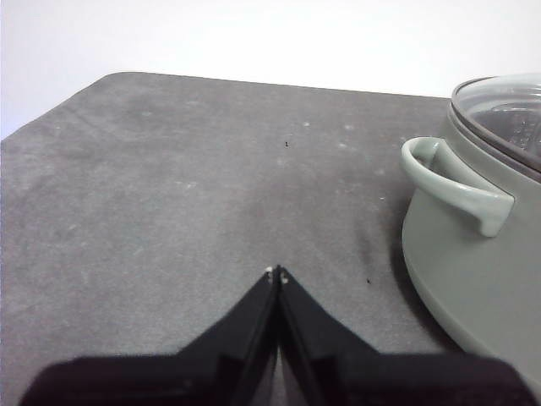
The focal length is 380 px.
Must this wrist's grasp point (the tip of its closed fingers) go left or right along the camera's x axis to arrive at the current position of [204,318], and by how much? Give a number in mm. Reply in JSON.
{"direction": "left", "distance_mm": 50}

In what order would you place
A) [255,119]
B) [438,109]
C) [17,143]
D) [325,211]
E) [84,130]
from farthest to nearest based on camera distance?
[438,109]
[255,119]
[84,130]
[17,143]
[325,211]

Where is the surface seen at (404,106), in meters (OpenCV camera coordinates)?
(0.224, -0.171, 0.676)

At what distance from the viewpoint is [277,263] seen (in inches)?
12.51

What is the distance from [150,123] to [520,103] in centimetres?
44.1

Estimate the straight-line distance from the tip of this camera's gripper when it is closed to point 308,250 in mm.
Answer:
204

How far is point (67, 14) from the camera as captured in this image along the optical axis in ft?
2.276

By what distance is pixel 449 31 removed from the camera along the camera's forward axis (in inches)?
26.89

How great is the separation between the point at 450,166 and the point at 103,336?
241 mm

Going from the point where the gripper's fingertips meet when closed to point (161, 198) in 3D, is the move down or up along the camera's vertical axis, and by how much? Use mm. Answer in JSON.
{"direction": "up", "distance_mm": 32}

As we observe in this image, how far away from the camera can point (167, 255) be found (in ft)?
1.039

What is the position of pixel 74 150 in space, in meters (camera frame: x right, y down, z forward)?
(-0.243, -0.064, 0.463)

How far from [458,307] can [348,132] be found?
37.3 centimetres

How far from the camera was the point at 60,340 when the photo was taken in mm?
246

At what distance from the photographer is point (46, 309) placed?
0.264 meters

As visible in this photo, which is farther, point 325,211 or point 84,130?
point 84,130

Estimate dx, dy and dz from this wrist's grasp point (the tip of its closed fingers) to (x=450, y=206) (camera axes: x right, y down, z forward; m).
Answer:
(0.102, -0.025, 0.095)

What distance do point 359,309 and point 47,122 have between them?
1.584 ft

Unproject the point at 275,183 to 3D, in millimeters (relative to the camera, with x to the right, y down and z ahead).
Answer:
(-2, -23, 428)

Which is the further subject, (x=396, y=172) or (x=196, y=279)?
(x=396, y=172)

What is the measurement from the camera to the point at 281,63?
0.723 m

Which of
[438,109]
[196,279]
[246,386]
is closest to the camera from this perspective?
[246,386]

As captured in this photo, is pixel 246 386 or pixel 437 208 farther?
pixel 437 208

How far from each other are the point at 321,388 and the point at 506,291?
7.04 inches

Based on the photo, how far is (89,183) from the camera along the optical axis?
40.3cm

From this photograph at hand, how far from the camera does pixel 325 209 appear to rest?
391 mm

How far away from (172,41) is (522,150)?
26.16 inches
